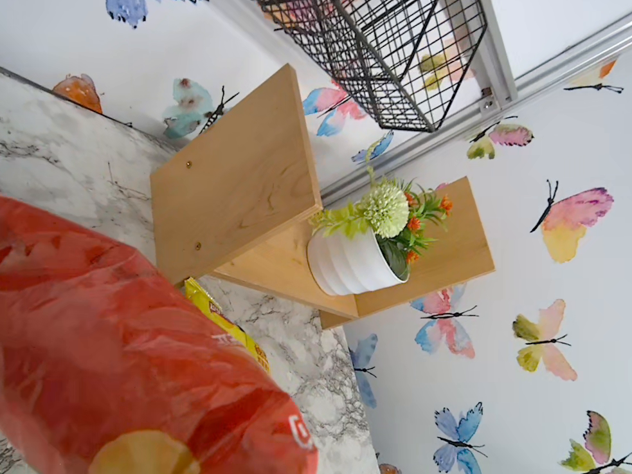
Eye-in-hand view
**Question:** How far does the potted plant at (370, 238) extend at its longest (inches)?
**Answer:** 8.3 inches.

